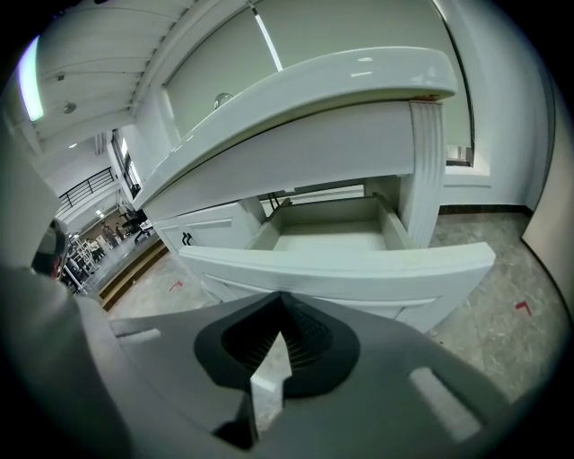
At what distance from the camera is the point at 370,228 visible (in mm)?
270

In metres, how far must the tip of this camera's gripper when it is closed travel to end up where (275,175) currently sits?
0.162

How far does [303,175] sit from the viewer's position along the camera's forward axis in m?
0.186

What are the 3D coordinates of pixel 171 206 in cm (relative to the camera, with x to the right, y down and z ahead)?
(-36.4, -6.6, 35.5)

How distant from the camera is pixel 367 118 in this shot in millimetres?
118

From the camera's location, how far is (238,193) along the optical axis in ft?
0.797

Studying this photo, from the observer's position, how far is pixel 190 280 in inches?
44.57

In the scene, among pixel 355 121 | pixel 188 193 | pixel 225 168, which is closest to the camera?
pixel 355 121

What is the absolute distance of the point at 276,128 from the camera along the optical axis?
155mm

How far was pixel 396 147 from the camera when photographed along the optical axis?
124 mm

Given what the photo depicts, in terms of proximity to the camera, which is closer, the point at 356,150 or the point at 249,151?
the point at 356,150

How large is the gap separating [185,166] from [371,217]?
40.3 centimetres

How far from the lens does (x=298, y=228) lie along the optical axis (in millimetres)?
347

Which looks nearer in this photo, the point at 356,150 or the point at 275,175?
the point at 356,150

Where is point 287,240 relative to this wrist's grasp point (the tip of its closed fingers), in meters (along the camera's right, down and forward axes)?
(0.011, -0.021, 0.215)

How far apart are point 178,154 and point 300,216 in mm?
300

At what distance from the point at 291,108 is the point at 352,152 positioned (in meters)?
0.090

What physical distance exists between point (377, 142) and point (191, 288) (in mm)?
1481

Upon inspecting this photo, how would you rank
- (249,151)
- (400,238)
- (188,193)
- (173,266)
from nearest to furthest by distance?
(400,238) < (249,151) < (188,193) < (173,266)

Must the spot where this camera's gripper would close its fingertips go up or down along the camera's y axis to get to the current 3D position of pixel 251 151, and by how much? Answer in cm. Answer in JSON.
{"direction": "up", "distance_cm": 16.7}

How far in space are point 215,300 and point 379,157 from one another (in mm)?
1102

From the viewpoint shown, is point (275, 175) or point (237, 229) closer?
point (275, 175)

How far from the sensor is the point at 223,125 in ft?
0.476

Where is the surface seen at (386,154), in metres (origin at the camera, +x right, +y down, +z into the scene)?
(0.125, -0.091, 0.134)

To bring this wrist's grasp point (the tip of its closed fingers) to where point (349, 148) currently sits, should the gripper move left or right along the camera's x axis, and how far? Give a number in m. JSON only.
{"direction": "right", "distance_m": 0.086}

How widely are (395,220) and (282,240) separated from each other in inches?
9.32

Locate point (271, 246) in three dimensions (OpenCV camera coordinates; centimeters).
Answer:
(-3.3, 4.3, 30.7)
